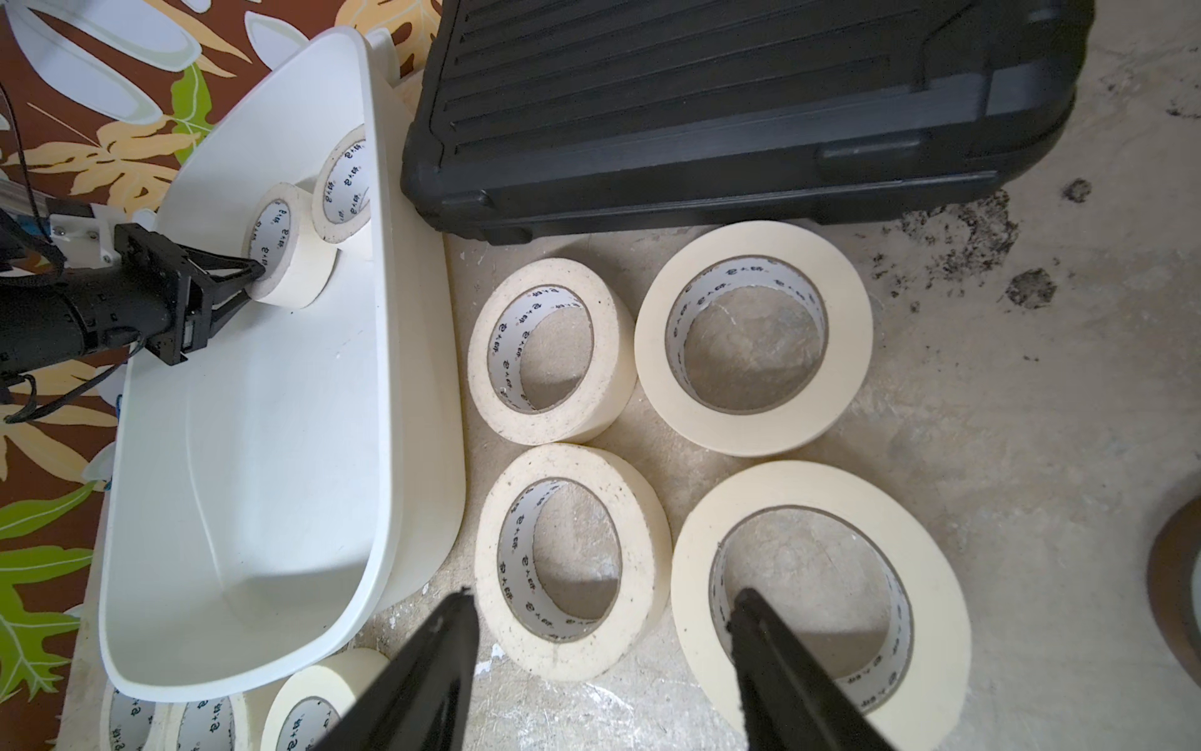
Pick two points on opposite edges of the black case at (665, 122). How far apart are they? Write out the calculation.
Actual span ~ 34.9 cm
Edges: (414, 122), (1064, 122)
Span in the image = 1064 - 414 = 650 px
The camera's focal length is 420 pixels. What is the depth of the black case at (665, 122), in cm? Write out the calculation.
Depth = focal length * actual span / span in the image = 420 * 34.9 / 650 = 22.6 cm
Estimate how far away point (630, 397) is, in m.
0.276
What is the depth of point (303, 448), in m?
0.402
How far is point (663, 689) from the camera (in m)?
0.235
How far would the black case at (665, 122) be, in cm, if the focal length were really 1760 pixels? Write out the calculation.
Depth = focal length * actual span / span in the image = 1760 * 34.9 / 650 = 94.5 cm
